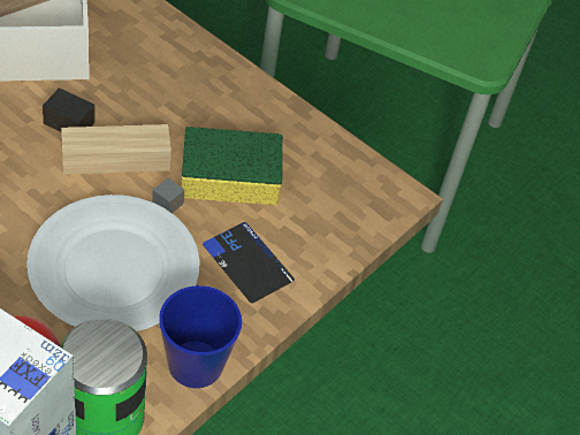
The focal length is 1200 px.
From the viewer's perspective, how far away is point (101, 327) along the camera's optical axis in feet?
3.268

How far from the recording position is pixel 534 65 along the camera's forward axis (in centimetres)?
269.4

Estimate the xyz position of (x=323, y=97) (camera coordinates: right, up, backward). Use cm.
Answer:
(7.1, 25.4, -255.7)

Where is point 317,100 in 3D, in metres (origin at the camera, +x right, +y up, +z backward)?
(0.056, 0.246, -2.549)

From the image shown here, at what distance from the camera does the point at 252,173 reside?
121.4 centimetres

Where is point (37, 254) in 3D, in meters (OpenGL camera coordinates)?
(-0.244, -0.036, -1.151)

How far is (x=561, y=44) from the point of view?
108.12 inches

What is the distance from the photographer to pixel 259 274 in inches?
46.65

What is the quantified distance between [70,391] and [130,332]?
10.4 centimetres

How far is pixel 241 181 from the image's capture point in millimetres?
1211

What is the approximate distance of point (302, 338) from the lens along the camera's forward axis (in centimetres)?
217.3

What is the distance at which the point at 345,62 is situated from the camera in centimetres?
263.0

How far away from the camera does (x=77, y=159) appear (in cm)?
121.9
